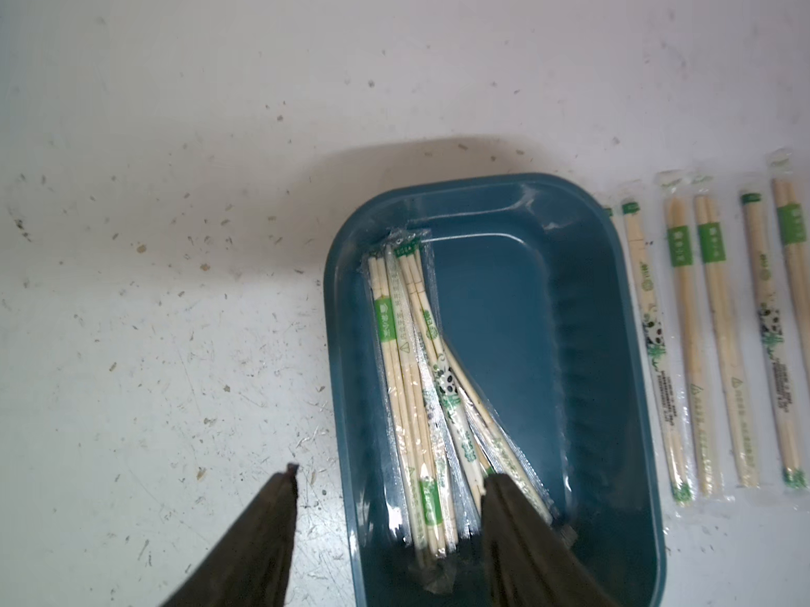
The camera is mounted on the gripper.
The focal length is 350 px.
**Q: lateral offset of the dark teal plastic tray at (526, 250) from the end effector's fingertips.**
Should be 9.7cm to the right.

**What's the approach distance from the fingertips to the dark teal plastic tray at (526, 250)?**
Still 17.5cm.

